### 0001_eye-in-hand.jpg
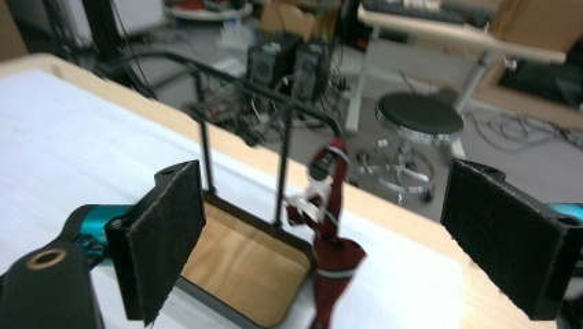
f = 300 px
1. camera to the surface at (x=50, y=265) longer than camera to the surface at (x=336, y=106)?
no
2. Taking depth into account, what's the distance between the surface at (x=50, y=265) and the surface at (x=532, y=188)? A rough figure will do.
approximately 1.9 m
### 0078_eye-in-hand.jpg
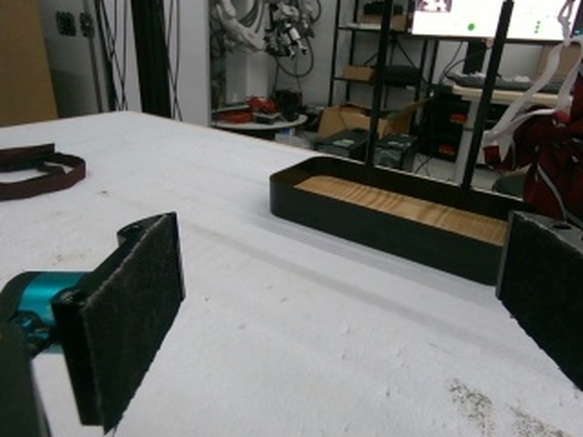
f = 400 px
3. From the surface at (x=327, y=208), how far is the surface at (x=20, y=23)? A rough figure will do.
approximately 1.9 m
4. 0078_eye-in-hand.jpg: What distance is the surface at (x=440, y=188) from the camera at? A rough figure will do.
approximately 0.3 m
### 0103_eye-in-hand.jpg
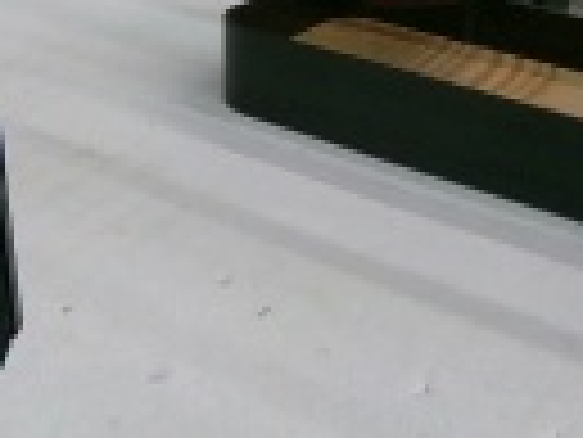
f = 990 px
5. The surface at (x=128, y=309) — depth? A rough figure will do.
approximately 0.2 m
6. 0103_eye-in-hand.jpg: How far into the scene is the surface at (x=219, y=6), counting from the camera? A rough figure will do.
approximately 0.4 m
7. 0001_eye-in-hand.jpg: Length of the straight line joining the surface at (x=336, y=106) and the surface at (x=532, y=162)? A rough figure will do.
approximately 1.2 m
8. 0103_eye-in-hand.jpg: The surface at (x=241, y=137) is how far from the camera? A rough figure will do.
approximately 0.3 m
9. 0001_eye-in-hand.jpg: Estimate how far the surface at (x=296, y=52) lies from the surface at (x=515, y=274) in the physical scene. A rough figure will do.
approximately 1.7 m
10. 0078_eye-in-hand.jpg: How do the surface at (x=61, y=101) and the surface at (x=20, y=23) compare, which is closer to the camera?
the surface at (x=20, y=23)
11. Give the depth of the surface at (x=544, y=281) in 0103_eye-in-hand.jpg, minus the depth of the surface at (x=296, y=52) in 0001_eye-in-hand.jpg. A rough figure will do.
-1.4 m
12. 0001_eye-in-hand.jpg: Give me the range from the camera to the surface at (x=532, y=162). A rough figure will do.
approximately 1.7 m
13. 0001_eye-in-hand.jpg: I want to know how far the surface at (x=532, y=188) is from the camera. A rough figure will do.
approximately 1.5 m
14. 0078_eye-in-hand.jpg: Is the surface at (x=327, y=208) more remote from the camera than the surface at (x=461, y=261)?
yes
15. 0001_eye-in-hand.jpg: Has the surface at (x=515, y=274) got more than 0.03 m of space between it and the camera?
yes
